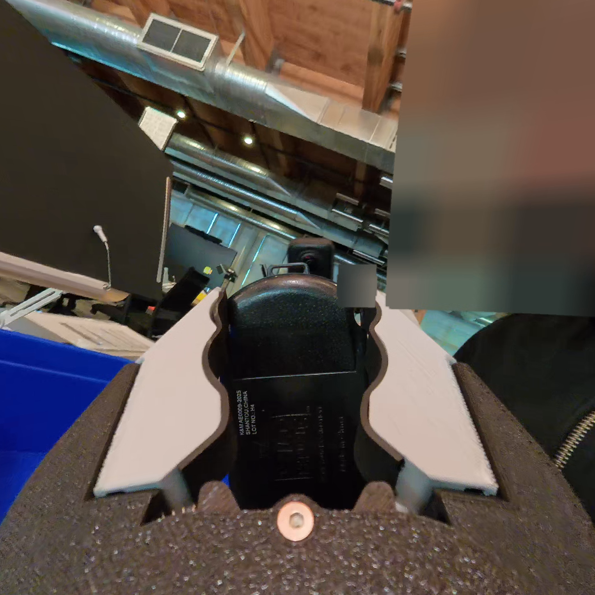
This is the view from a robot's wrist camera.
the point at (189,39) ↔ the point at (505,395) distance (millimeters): 3667
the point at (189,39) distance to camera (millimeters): 2909
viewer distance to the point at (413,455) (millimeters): 63
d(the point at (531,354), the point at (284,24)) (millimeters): 3830
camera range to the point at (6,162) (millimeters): 370
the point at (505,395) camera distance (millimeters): 267
